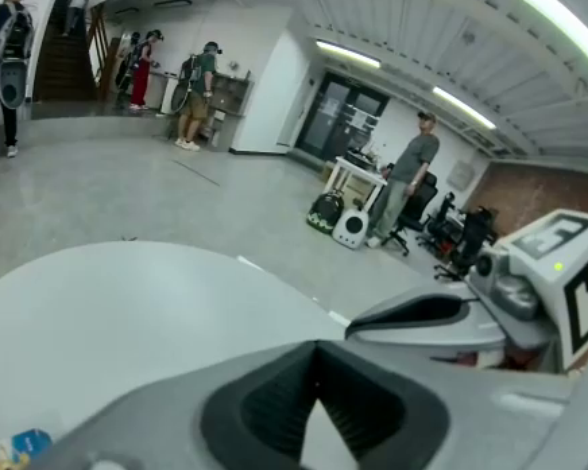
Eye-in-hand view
**Question:** Is the surface at [324, 245] further back in the scene than the surface at [310, 51]?
**Answer:** No.

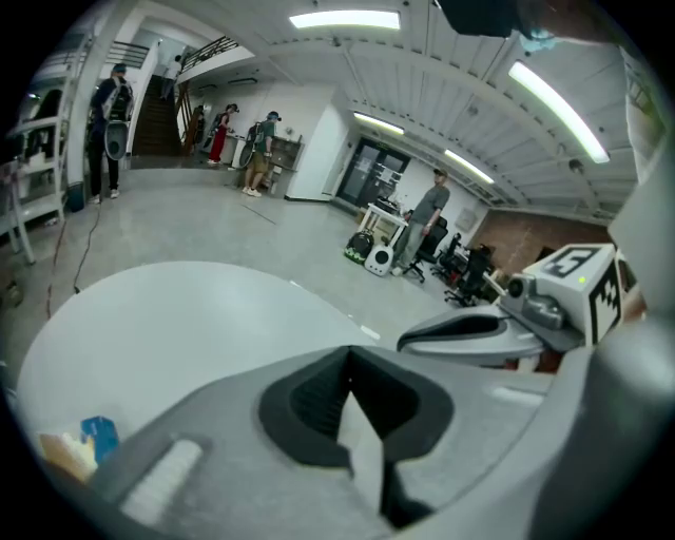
**Question:** Is the surface at [217, 266] further back in the scene than the surface at [249, 242]?
**Answer:** No.

